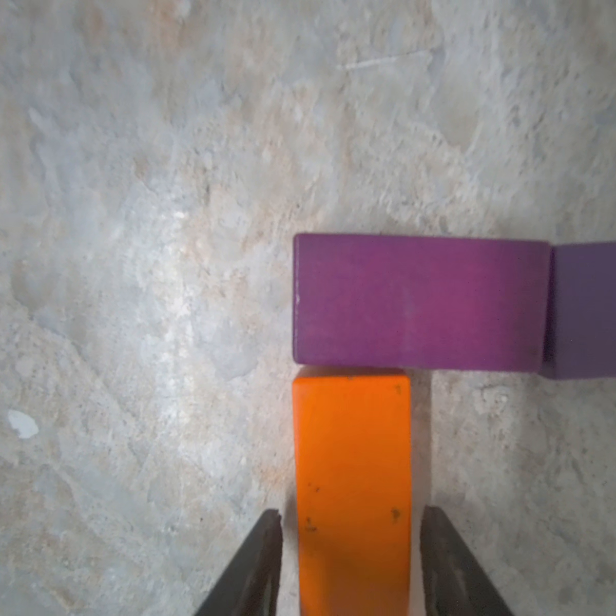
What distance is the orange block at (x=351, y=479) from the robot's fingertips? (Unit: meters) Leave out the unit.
0.022

